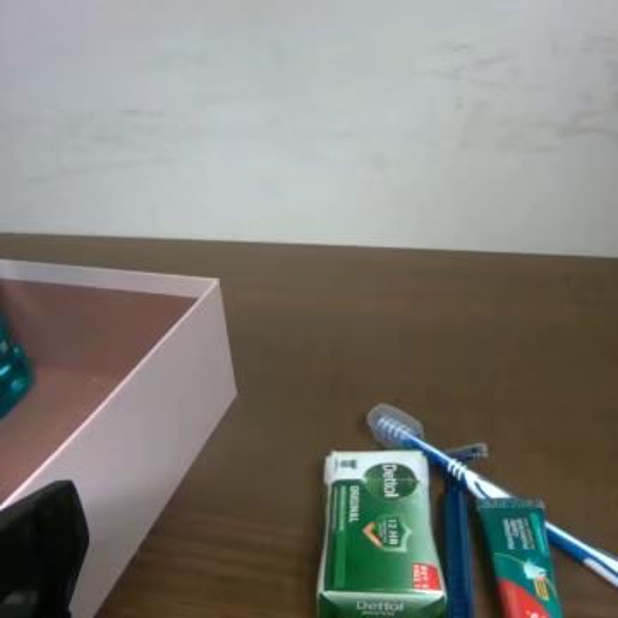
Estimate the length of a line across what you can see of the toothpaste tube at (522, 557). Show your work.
Real span ≈ 2.5 cm
Endpoints: (494, 562), (548, 553)
Span in pixels = √((548 − 494)² + (562 − 553)²) = 55 px
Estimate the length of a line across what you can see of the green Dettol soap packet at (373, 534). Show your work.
Real span ≈ 4.9 cm
Endpoints: (325, 534), (431, 534)
Span in pixels = 431 − 325 = 106 px
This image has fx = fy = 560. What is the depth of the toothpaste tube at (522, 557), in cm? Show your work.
Distance = focal length × real span / span in pixels = 560 × 2.5 / 55 = 25.5 cm
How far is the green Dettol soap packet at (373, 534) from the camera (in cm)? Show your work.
Distance = focal length × real span / span in pixels = 560 × 4.9 / 106 = 25.9 cm
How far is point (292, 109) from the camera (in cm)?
57.5
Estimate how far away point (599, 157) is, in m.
0.557
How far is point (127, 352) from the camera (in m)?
0.384
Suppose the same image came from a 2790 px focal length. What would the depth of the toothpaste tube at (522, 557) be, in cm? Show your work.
Distance = focal length × real span / span in pixels = 2790 × 2.5 / 55 = 126.8 cm
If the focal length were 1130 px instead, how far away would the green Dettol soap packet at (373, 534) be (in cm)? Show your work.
Distance = focal length × real span / span in pixels = 1130 × 4.9 / 106 = 52.2 cm
